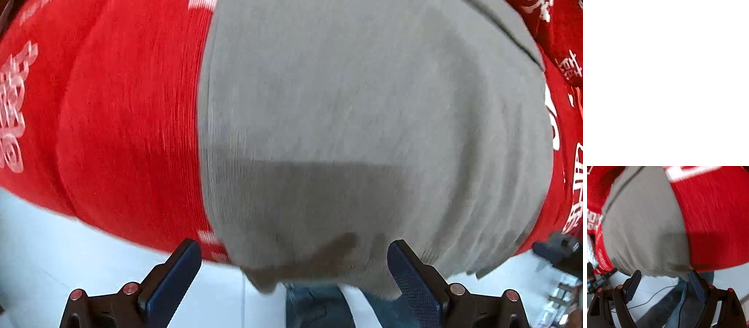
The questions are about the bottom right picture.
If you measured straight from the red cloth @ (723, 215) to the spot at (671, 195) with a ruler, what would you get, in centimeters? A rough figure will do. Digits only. 8
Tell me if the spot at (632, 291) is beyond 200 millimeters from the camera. no
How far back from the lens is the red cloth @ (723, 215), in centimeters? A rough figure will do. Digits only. 8
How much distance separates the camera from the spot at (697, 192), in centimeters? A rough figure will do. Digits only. 8
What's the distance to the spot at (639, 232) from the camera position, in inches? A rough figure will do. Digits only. 5
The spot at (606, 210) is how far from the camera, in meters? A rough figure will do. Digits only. 0.21
